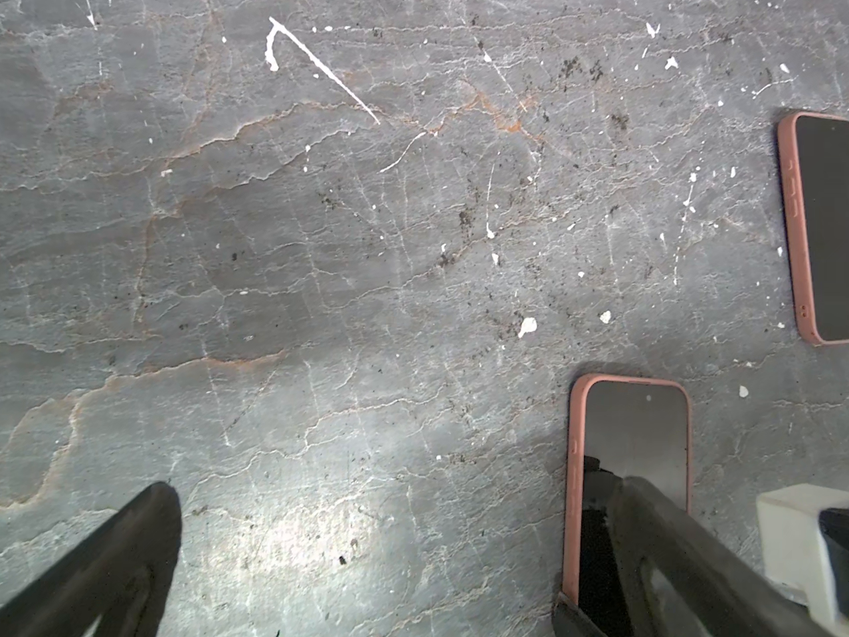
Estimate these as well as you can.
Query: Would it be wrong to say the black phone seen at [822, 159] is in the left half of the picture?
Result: Yes.
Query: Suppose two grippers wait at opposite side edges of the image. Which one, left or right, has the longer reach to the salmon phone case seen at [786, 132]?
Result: Left.
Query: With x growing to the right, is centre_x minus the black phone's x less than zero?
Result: Yes.
